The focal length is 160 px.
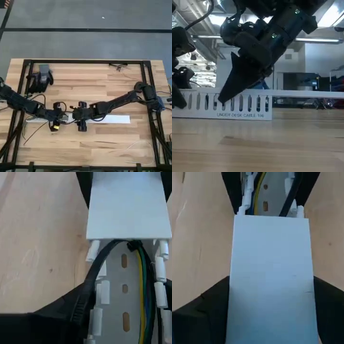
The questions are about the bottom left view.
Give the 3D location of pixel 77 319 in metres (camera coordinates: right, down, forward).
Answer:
(-0.004, 0.026, 0.068)

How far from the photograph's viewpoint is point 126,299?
0.384ft

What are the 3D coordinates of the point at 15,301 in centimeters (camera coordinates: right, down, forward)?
(-5.7, 3.6, 13.7)

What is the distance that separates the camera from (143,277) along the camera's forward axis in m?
0.109

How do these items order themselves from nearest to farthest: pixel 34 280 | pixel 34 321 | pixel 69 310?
pixel 34 321 → pixel 69 310 → pixel 34 280

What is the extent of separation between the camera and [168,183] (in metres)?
0.100

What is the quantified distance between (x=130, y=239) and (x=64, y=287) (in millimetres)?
73

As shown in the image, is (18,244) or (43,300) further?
(18,244)

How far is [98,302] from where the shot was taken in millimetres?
94

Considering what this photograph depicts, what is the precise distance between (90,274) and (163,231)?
0.163ft

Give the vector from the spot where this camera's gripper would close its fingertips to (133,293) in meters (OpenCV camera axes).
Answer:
(0.009, 0.008, 0.012)

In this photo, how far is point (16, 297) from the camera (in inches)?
5.47

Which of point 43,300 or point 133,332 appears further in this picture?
point 43,300

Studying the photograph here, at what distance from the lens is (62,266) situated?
0.143 m

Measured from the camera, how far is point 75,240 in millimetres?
153

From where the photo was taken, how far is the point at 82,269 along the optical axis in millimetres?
138

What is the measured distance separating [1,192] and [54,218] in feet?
0.270

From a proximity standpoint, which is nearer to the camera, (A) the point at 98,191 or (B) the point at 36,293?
(A) the point at 98,191

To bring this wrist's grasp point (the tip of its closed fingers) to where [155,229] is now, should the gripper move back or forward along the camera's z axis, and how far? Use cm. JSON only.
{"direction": "back", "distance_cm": 2.0}

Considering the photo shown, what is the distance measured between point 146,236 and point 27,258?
0.113 meters

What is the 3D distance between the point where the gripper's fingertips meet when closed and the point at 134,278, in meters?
0.020

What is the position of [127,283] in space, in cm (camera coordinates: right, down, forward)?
(3.4, 2.1, 12.2)

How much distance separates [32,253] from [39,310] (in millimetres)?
98

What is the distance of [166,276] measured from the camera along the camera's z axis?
12.1cm

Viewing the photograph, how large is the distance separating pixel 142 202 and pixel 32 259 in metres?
0.109

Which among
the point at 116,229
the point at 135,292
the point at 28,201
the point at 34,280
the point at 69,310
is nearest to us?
the point at 69,310

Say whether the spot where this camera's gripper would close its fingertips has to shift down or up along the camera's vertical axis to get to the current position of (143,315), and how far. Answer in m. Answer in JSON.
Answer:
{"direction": "down", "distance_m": 0.022}
